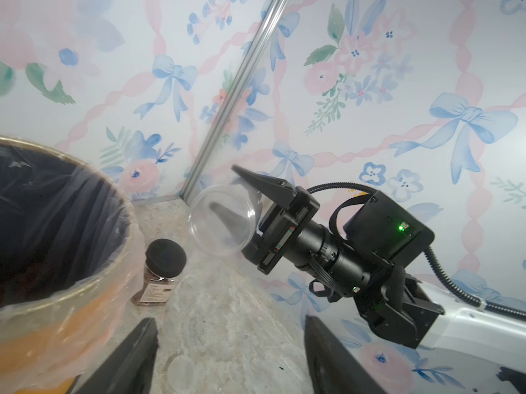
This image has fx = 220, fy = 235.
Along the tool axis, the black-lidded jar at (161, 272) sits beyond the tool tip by 26 cm.
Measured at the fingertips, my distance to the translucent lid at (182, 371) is 42 cm.
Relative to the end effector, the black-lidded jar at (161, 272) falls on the left.
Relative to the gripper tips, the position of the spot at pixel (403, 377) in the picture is lower.
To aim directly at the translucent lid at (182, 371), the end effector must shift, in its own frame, down.
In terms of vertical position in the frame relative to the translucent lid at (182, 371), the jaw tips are further up.
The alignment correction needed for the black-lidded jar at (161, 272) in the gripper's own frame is 13 cm left and 22 cm down.
